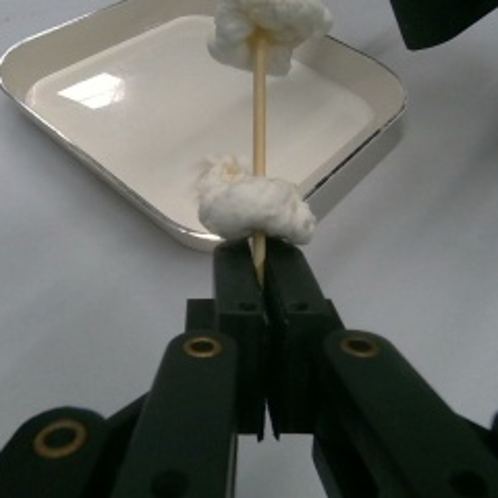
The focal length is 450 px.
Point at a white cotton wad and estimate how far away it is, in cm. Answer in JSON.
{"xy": [250, 202], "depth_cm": 7.9}
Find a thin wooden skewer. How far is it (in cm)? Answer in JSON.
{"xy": [258, 241], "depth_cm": 8.6}
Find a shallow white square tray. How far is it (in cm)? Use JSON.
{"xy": [115, 77], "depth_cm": 22.7}
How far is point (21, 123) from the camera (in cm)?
20.4
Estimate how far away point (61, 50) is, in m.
0.221
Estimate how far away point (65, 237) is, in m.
0.170
